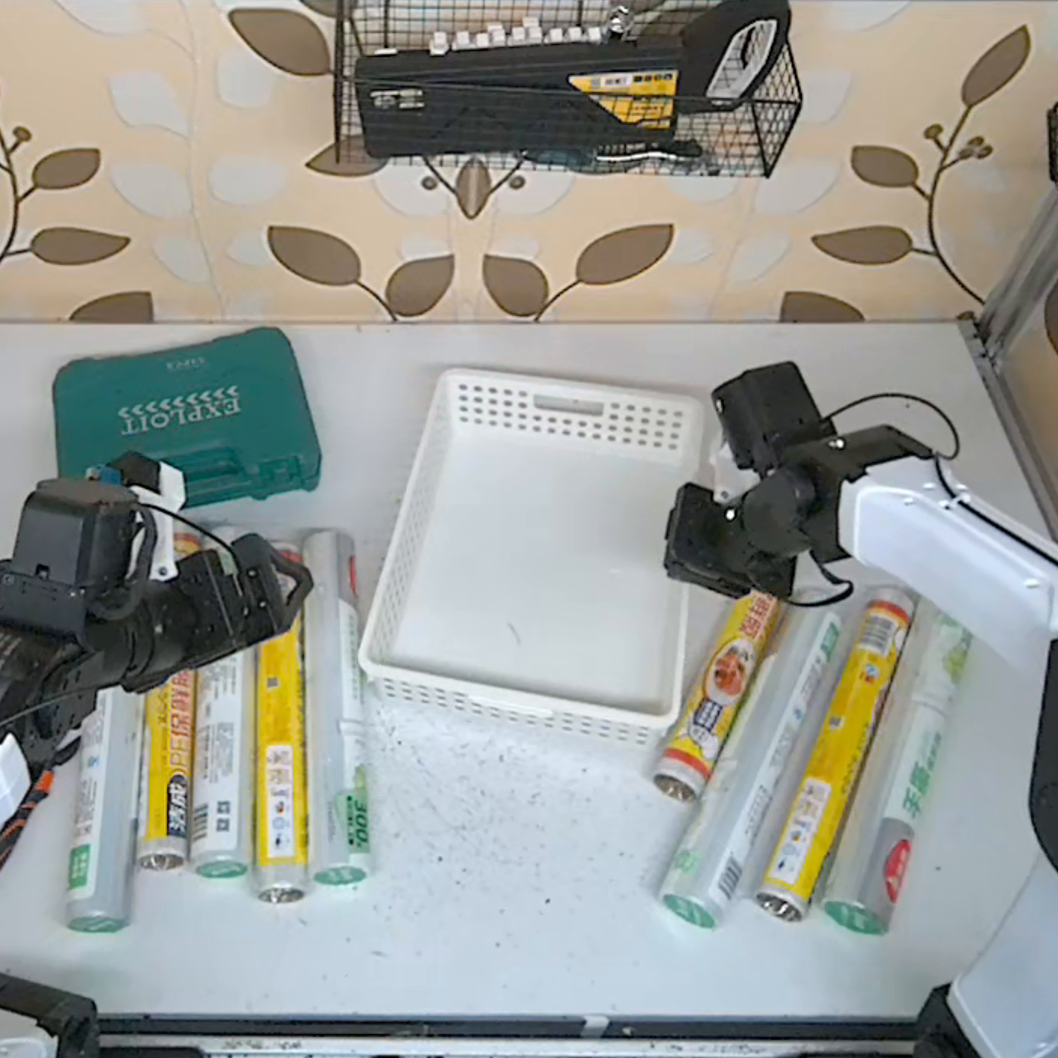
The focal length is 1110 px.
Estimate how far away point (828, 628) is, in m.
0.947
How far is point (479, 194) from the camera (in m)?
1.129
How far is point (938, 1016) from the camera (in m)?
0.675
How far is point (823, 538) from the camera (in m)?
0.684
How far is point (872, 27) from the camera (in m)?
0.987
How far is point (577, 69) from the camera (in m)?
0.821
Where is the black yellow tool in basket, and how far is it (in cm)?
(635, 80), 82.1 cm
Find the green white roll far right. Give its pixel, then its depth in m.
(897, 769), 0.869 m
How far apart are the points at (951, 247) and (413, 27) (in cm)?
64.3
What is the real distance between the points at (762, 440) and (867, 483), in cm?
10.7
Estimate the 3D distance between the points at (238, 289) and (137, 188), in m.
0.164
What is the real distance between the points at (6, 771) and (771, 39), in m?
0.745
